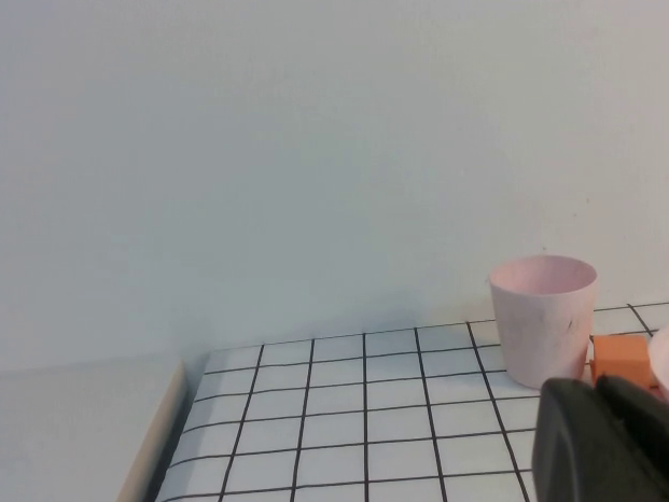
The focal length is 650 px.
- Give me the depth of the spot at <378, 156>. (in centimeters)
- about 57.9 cm
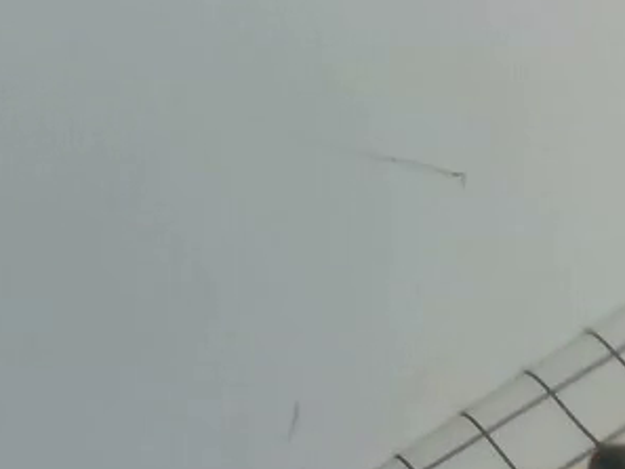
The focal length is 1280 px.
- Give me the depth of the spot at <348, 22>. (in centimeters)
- about 54.0 cm
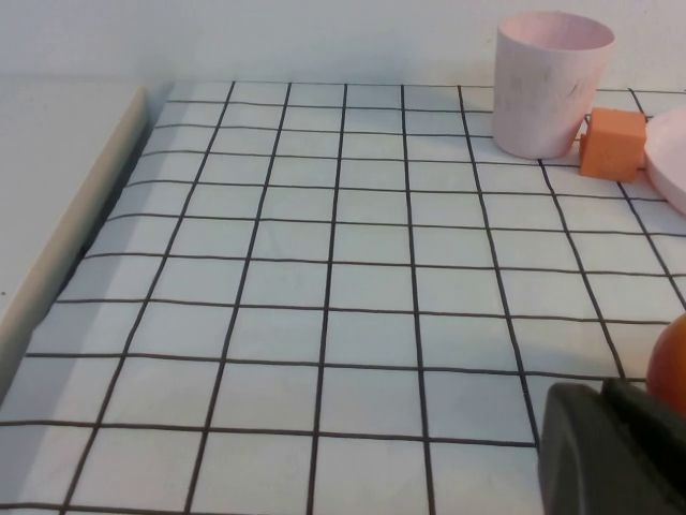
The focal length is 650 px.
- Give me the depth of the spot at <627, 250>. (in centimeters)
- about 40.3 cm
